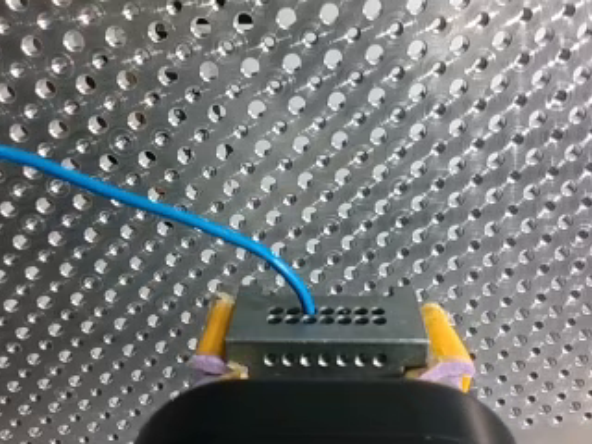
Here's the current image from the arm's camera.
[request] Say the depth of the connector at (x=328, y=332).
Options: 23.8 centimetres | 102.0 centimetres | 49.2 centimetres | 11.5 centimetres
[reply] 11.5 centimetres
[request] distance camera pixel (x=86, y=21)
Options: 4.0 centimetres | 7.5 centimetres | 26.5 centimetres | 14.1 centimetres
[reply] 26.5 centimetres
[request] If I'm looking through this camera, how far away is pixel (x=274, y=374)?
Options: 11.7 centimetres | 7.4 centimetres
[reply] 11.7 centimetres
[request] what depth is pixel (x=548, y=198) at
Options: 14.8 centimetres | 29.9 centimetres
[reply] 29.9 centimetres
